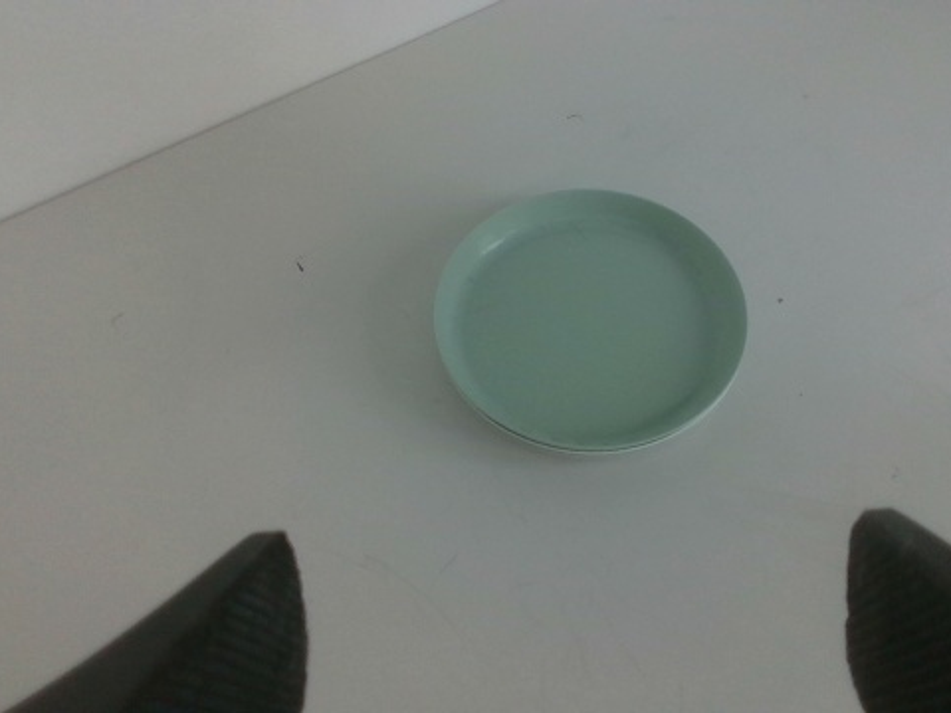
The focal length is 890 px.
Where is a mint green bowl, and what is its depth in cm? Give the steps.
Position in the image: (589, 305)
Edge pixels: (434, 321), (745, 321)
Size in the image = 745 - 434 = 311 px
True size ≈ 18.6 cm
Distance from the camera = focal length · true size / size in the image = 890 · 18.6 / 311 = 53.2 cm
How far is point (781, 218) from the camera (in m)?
0.607
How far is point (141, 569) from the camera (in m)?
0.477
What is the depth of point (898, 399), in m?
0.530
